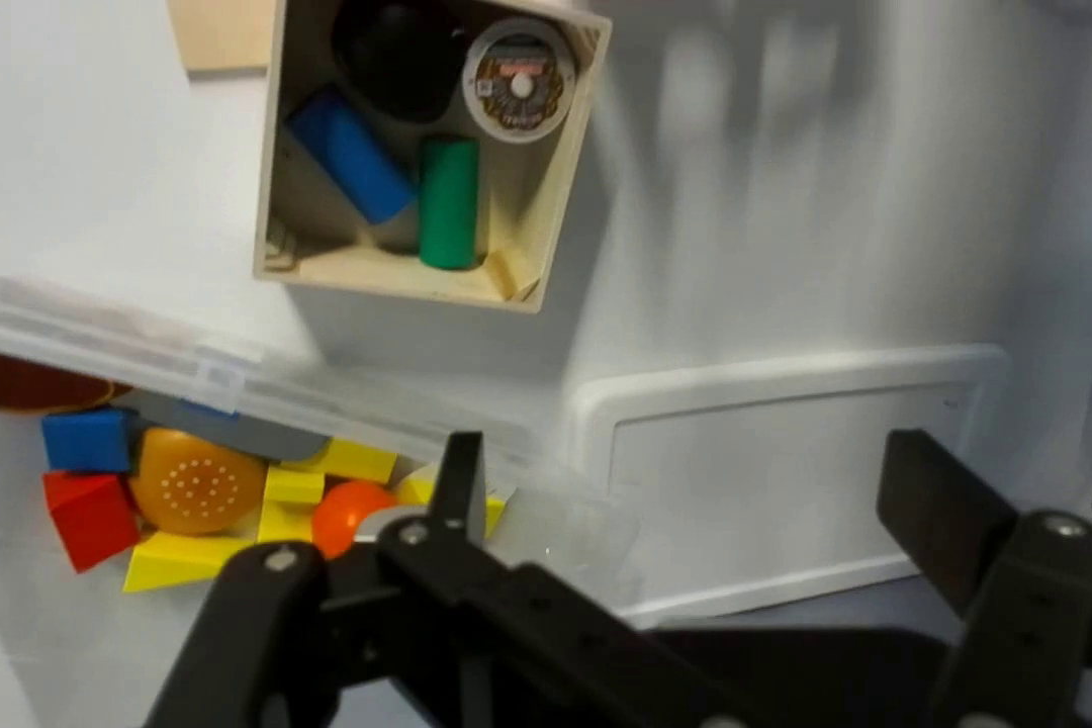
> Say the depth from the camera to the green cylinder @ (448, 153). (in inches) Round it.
14 inches
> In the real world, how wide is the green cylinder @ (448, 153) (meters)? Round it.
0.03 meters
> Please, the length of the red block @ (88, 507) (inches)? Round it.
2 inches
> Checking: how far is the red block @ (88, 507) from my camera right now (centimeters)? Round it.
37 centimeters
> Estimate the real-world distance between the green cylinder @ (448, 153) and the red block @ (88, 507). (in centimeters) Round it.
25 centimeters
